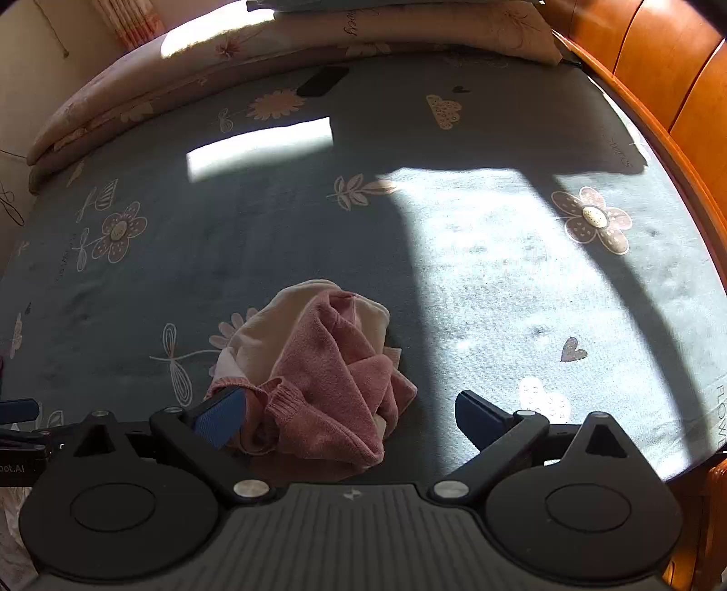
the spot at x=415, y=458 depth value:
37.0 centimeters
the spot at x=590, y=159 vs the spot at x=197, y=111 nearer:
the spot at x=590, y=159
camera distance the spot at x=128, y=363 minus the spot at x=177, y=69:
-19.6 centimeters
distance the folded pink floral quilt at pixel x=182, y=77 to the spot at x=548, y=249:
101.2 centimeters
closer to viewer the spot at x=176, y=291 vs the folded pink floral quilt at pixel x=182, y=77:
the spot at x=176, y=291
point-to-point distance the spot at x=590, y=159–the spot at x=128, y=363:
92.3 centimeters
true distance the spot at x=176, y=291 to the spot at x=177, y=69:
69.5 centimeters
